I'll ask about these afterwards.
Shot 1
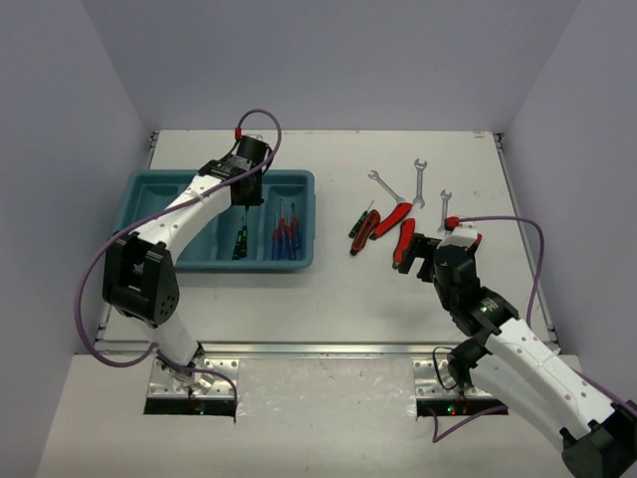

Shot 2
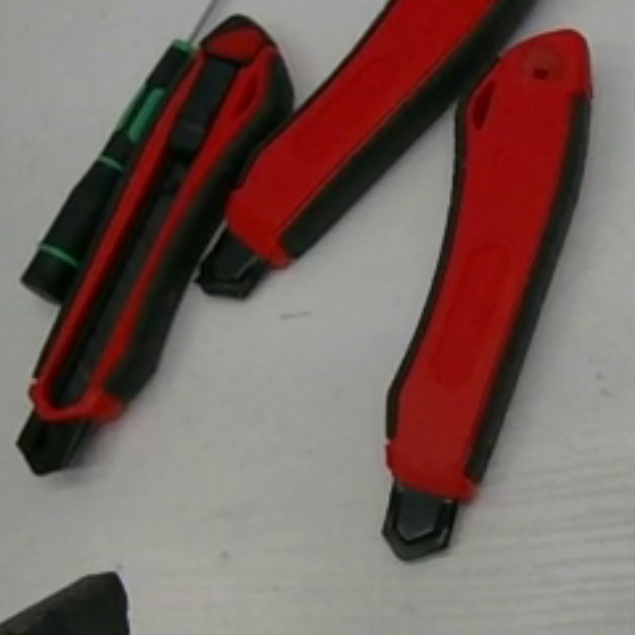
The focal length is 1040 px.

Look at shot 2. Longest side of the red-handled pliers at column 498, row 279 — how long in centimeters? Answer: 15.7 cm, roughly.
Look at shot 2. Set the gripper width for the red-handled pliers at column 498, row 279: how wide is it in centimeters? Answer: 3.1 cm wide.
